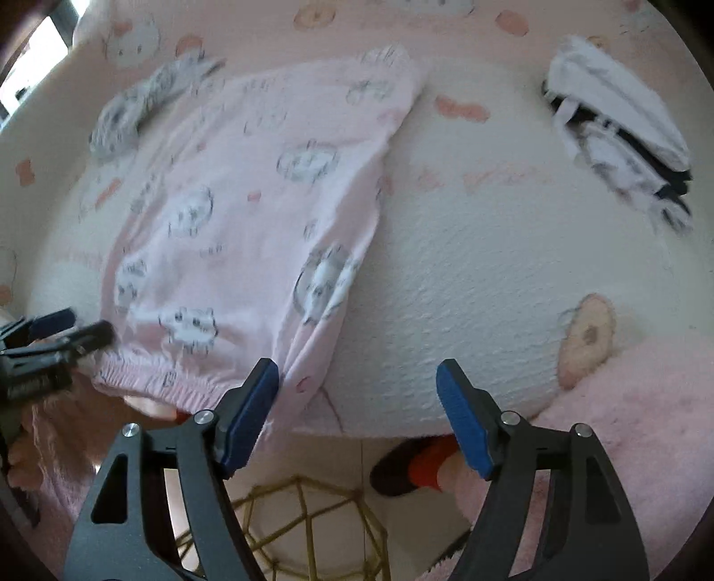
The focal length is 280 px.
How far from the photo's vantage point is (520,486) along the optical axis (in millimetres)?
46

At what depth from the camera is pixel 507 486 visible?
0.047 m

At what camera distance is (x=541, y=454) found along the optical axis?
57mm

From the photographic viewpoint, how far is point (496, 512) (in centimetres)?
4.1

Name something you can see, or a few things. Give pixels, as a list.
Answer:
- pink pyjama trousers (250, 215)
- crumpled grey-and-white garment (147, 98)

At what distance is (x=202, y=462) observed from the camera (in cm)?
5.3

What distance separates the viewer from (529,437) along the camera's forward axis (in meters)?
0.062

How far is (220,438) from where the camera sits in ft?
0.208
